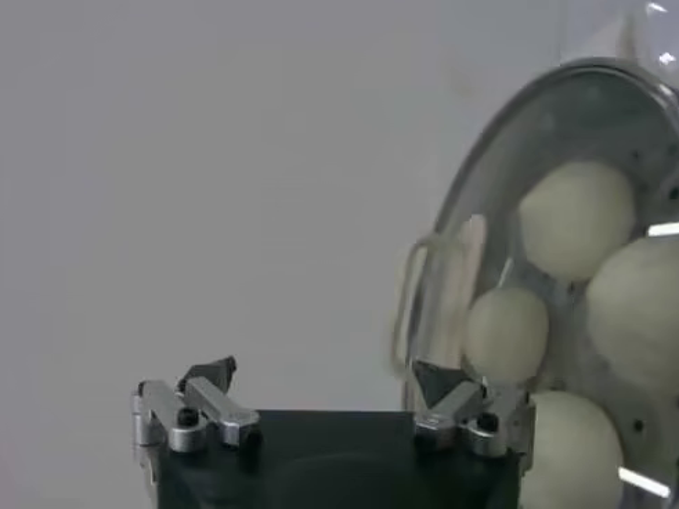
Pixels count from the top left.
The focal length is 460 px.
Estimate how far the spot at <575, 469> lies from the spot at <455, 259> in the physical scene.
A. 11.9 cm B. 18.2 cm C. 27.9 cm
B

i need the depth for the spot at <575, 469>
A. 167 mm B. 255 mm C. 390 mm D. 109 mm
B

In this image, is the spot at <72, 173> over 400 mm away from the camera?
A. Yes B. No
A

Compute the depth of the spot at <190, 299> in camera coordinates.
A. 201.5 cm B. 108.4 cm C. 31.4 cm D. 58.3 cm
D

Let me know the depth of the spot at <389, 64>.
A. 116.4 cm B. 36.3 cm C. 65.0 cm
C

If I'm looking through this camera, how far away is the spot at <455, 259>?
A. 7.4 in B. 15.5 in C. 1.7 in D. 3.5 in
B

